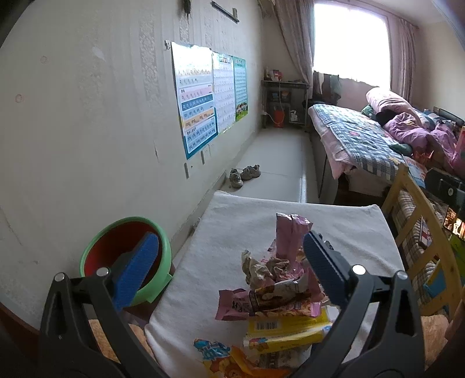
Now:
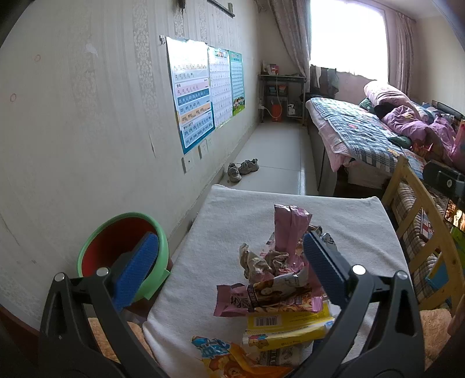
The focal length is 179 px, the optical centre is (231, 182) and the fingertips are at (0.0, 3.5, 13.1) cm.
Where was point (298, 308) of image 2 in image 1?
[298, 313]
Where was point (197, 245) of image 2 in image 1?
[200, 251]
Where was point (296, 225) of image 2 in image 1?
[297, 233]
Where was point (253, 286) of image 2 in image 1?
[255, 292]
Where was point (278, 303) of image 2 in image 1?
[278, 308]
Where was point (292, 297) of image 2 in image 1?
[292, 302]
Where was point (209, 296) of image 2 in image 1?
[211, 301]
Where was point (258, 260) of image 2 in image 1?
[259, 267]
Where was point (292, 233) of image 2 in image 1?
[293, 241]
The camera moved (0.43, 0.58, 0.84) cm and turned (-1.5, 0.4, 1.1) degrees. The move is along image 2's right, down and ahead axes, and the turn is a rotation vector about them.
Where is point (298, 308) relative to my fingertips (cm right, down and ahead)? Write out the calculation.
In image 1: (298, 313)
Lens distortion: too large to triangulate
Depth by eye ≈ 16.1 cm
Right of the camera ≈ 7.9 cm
Down from the camera ≈ 14.8 cm
Offset = (right, down, depth) - fingertips = (7.9, 14.8, 16.1) - (0.0, 3.5, 13.1) = (7.9, 11.3, 3.0) cm
Between the fingers? no
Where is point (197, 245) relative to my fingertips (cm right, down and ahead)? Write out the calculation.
In image 1: (200, 251)
Lens distortion: small
Corrected for the turn = (200, 251) rotated by (1.5, -0.4, -1.1) degrees = (200, 246)
Disparity in x = 200 - 197 = 3 px, too small to triangulate
Depth by eye ≈ 36.3 cm
Right of the camera ≈ -7.2 cm
Down from the camera ≈ 13.6 cm
Offset = (right, down, depth) - fingertips = (-7.2, 13.6, 36.3) - (0.0, 3.5, 13.1) = (-7.2, 10.1, 23.2) cm
Between the fingers? no
